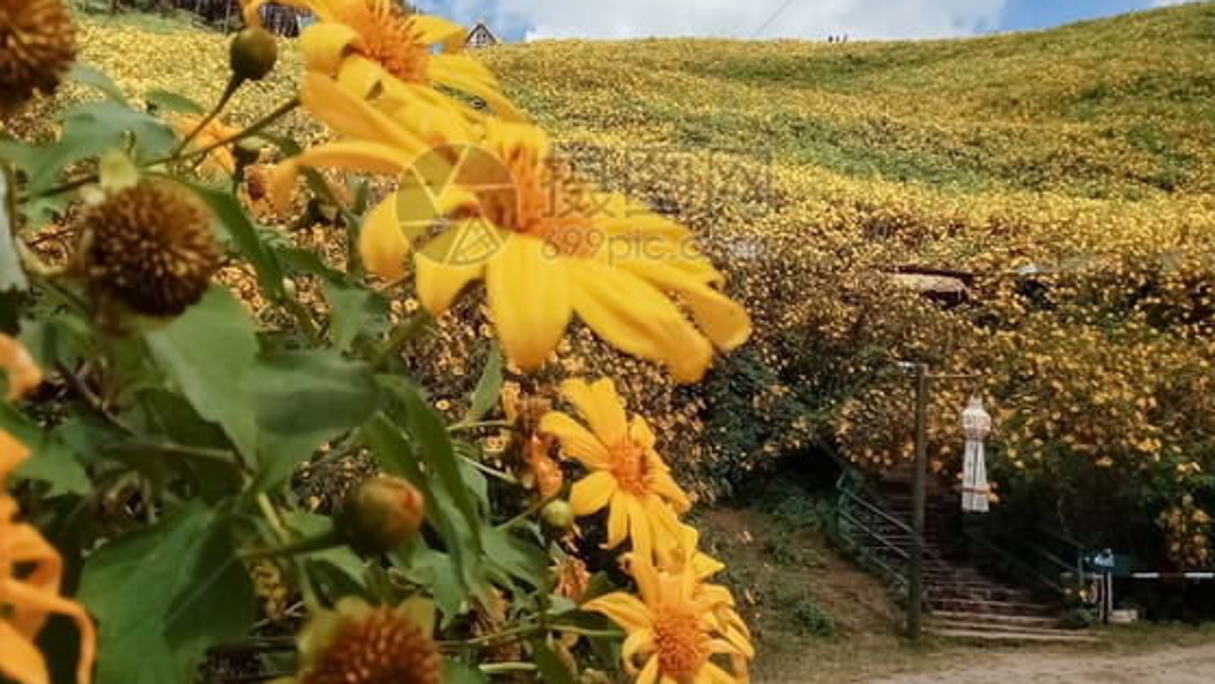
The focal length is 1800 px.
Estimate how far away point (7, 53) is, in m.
0.362
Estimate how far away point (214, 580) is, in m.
0.358
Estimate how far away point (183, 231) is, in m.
0.352
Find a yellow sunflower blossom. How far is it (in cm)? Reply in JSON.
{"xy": [523, 234], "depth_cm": 43.2}
